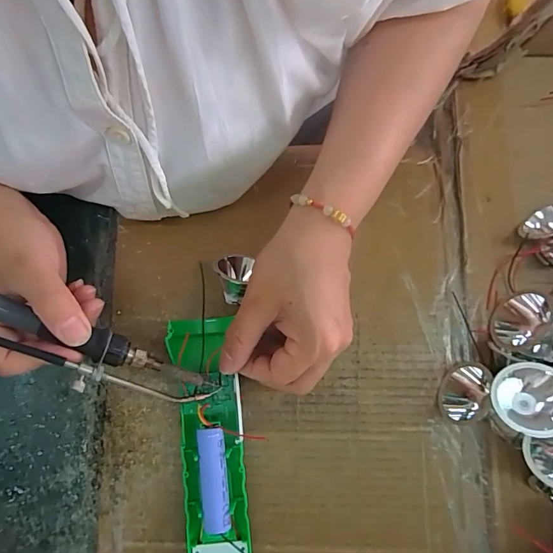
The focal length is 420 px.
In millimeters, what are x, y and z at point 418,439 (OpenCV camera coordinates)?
(100, 118, 308)

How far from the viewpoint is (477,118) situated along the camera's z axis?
13.46 inches

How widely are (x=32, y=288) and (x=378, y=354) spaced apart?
0.24m

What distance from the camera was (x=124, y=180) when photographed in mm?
258

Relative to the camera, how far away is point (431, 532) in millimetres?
294

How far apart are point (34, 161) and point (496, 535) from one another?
381 mm

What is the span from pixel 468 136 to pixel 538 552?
11.52 inches

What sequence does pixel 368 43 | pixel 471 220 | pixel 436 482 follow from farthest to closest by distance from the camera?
pixel 471 220, pixel 436 482, pixel 368 43

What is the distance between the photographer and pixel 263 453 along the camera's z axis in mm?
294

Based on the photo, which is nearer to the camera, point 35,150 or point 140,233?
point 35,150

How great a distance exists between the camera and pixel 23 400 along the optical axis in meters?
0.29

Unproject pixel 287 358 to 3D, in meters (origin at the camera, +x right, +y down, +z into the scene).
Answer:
(0.005, 0.049, 0.247)

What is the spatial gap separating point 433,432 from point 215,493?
0.529 ft

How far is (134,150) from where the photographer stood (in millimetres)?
238

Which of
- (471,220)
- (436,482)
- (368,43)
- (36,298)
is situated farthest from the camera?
(471,220)

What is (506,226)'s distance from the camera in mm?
333

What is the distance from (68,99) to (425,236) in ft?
0.86

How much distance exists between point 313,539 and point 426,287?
0.652 ft

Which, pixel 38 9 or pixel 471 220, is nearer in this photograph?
pixel 38 9

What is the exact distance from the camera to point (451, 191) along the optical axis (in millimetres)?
342

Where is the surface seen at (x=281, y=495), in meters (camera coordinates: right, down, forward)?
(0.002, 0.154, 0.287)

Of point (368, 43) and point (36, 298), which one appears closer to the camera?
point (36, 298)

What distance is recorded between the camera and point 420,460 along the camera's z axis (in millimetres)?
305
